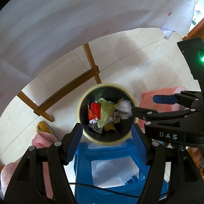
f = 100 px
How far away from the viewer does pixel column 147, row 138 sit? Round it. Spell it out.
eight centimetres
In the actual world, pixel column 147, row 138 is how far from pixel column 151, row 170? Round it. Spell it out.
four centimetres
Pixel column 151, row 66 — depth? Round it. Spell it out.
seventy-eight centimetres
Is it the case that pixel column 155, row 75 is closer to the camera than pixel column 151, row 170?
nope
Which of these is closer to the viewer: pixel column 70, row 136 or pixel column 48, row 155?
pixel column 48, row 155
